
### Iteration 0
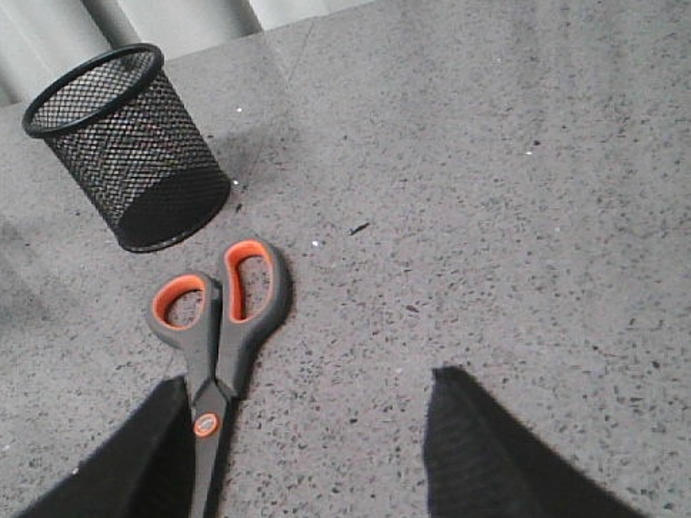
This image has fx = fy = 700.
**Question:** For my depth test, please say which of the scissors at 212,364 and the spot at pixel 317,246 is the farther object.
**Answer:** The spot at pixel 317,246 is further away.


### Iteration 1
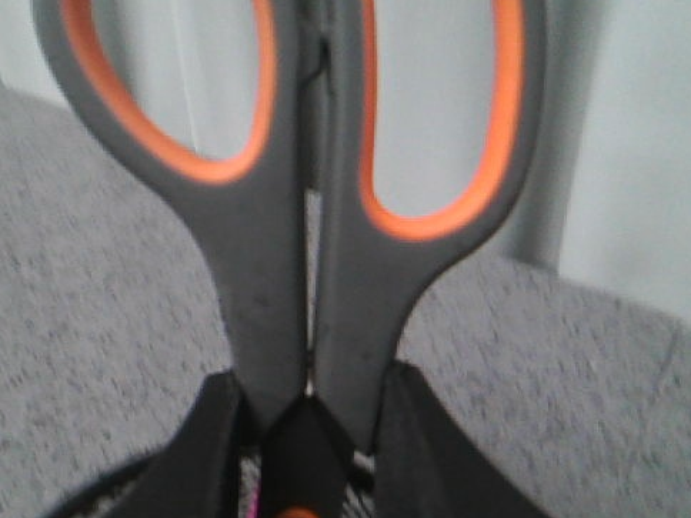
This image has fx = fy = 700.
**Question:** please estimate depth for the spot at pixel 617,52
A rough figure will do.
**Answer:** Roughly 29 cm from the viewpoint.

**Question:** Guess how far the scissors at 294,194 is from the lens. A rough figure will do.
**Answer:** Roughly 11 cm.

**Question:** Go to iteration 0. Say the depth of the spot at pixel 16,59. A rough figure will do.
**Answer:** I'd estimate 72 cm.

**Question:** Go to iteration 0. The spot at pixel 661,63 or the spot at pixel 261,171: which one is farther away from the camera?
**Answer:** The spot at pixel 261,171 is further away.

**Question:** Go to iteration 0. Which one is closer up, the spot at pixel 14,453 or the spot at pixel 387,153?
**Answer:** Closer: the spot at pixel 14,453

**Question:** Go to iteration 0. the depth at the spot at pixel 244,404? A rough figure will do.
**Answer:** 31 cm.

